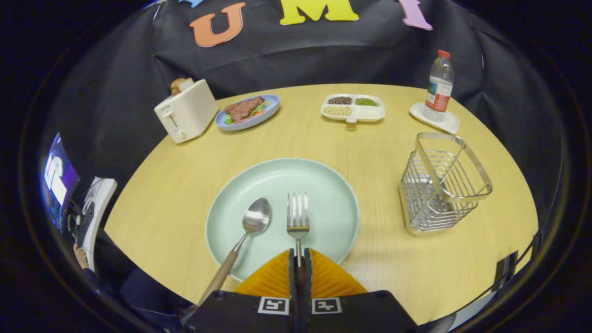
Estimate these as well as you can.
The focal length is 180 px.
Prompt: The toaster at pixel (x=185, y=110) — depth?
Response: Somewhere near 38.8 centimetres.

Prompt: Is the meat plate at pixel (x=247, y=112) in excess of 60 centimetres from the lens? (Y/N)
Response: N.

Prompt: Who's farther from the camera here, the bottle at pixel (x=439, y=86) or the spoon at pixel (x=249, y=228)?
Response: The bottle, it's more distant.

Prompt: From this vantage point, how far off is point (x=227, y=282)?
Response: Roughly 16.4 centimetres from the viewpoint.

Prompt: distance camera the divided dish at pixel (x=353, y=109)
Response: The divided dish at pixel (x=353, y=109) sits about 39.3 centimetres away.

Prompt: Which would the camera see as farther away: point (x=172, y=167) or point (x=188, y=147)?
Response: point (x=188, y=147)

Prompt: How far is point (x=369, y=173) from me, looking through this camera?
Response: Roughly 26.2 centimetres.

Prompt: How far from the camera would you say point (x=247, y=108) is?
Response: Looks like 47.5 centimetres.

